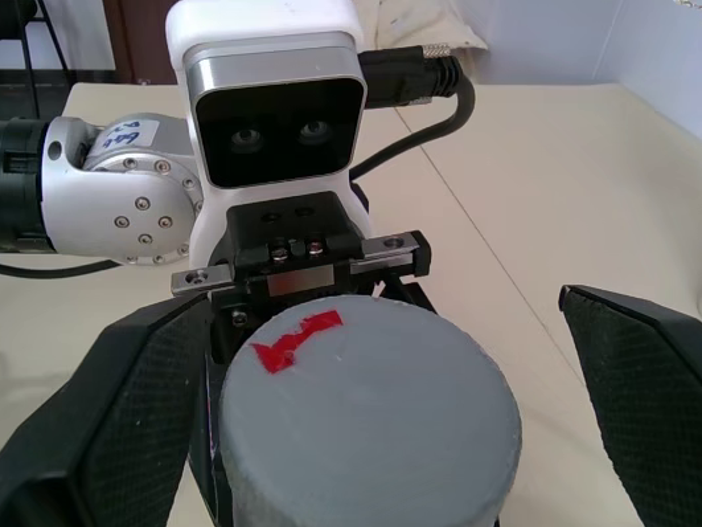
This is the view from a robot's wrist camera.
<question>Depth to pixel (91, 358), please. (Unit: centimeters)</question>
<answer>Approximately 6.9 cm</answer>
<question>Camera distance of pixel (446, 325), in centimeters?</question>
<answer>Approximately 9.6 cm</answer>
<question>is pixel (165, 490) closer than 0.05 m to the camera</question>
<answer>No</answer>
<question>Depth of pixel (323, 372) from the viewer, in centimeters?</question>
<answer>Approximately 8.4 cm</answer>
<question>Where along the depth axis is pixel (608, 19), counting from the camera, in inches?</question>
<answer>Approximately 32.3 in</answer>
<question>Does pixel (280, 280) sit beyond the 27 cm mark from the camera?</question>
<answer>No</answer>
